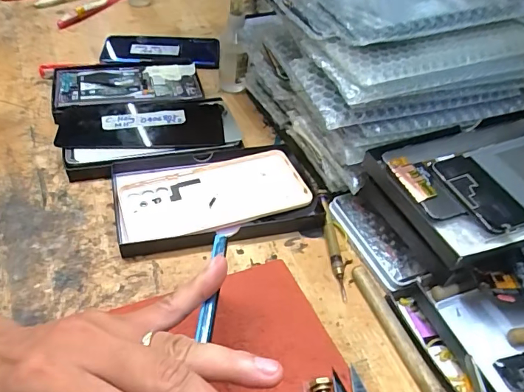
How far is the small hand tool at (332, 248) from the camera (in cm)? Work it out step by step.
Edge pixels: (323, 195), (345, 301)
Real size parallel to the image plane: about 8.9 cm
Size in pixels = sqrt((345 - 323)^2 + (301 - 195)^2) = 108 px
Focal length: about 440 px
Depth = focal length * real size / size in pixels = 440 * 8.9 / 108 = 36.3 cm
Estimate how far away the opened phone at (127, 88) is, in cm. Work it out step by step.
Edge pixels: (52, 90), (198, 78)
Real size parallel to the image plane: about 17.1 cm
Size in pixels = sqrt((198 - 52)^2 + (90 - 78)^2) = 146 px
Depth = focal length * real size / size in pixels = 440 * 17.1 / 146 = 51.5 cm
